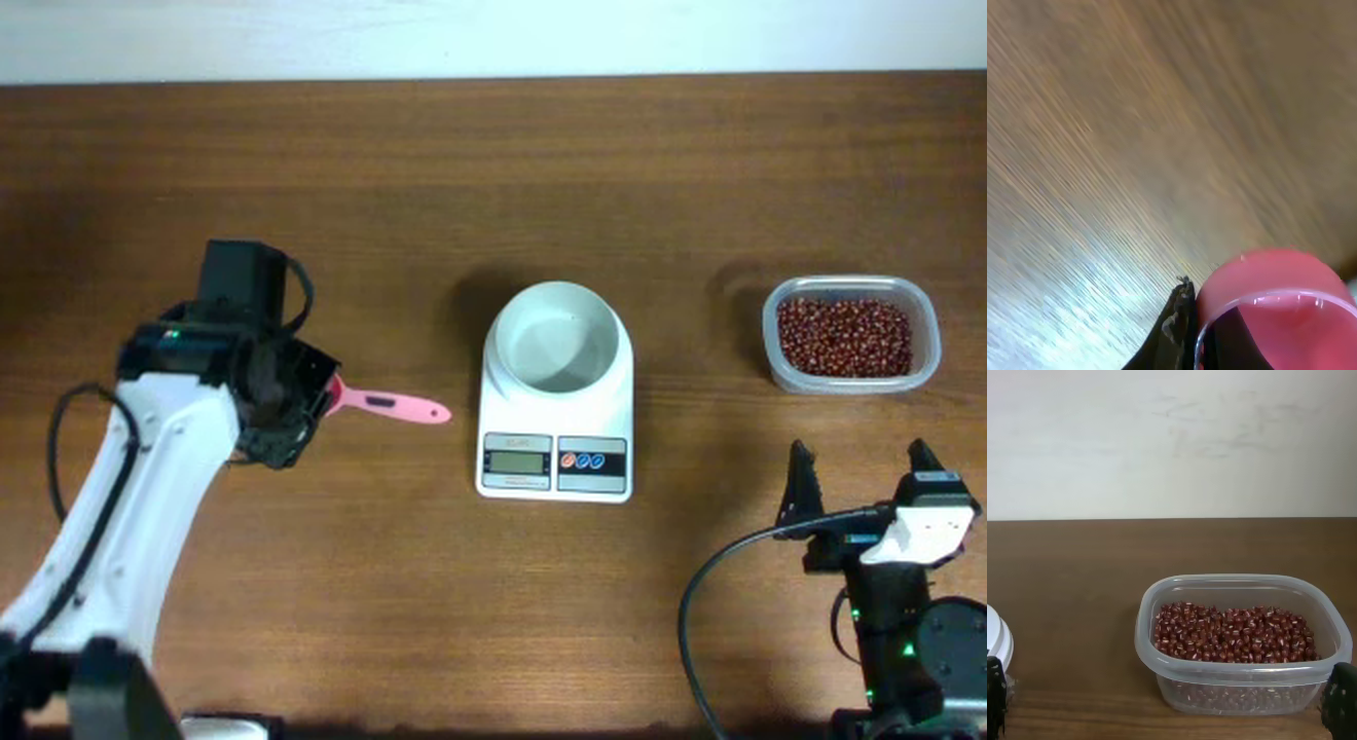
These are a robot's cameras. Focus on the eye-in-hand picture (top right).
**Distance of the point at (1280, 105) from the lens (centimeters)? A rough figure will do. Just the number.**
18

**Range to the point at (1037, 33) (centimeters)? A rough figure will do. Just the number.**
15

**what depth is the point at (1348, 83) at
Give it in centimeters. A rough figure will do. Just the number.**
18

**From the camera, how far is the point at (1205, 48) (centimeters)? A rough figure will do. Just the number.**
17

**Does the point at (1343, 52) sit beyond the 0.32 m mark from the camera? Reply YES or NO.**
NO

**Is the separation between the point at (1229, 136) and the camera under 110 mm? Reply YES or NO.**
NO

